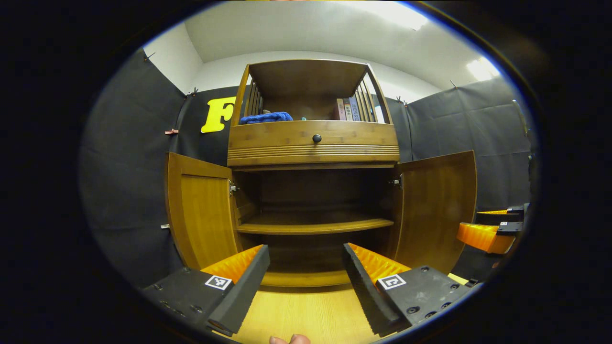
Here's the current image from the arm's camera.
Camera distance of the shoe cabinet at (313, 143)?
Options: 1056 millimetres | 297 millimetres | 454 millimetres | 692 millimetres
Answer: 454 millimetres
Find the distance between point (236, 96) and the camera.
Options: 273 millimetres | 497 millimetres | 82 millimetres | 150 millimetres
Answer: 497 millimetres
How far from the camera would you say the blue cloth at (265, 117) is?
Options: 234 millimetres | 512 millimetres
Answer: 512 millimetres
